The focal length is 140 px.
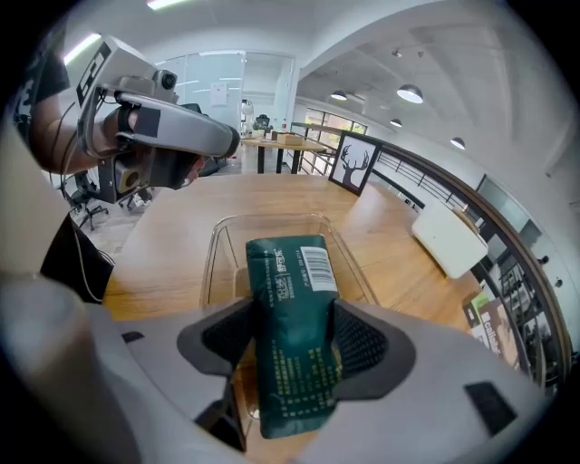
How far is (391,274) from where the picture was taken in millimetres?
242

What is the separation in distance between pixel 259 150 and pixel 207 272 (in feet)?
5.35

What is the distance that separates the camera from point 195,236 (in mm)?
243

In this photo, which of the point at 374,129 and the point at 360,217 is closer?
the point at 360,217

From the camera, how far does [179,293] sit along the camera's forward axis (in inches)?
6.33

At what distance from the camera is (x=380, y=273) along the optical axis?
24.1cm

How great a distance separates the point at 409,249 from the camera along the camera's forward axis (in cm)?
30.6

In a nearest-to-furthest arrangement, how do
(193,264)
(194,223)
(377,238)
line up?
(193,264)
(194,223)
(377,238)

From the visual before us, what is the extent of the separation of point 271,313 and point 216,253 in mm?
81

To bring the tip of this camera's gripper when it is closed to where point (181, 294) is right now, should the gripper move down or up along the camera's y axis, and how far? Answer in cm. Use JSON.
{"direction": "down", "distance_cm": 3.9}

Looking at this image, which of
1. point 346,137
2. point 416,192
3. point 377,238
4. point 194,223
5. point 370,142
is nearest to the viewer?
point 194,223

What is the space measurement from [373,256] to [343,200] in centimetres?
22.9

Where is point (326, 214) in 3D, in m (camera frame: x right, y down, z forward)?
(0.093, -0.048, 0.360)

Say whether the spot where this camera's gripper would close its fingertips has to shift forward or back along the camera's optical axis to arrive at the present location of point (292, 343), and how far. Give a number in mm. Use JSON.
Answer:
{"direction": "back", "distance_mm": 31}

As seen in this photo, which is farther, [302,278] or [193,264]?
[193,264]

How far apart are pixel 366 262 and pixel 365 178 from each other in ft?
1.08

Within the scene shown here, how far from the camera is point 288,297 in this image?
0.09m

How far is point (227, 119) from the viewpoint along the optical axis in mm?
2141

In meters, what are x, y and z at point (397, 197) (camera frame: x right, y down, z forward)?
(0.536, -0.180, 0.586)

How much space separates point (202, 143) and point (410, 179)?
6.36 m

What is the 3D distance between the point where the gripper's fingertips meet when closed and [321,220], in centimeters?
10.6

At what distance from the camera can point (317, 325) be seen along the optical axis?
82 millimetres

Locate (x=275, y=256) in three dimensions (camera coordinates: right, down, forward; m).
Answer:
(-0.013, 0.019, 0.102)

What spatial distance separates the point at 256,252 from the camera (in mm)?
104

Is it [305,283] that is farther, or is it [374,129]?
[374,129]

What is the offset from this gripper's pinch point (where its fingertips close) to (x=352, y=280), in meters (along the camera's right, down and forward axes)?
(0.066, -0.006, 0.017)

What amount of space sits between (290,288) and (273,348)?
0.04m
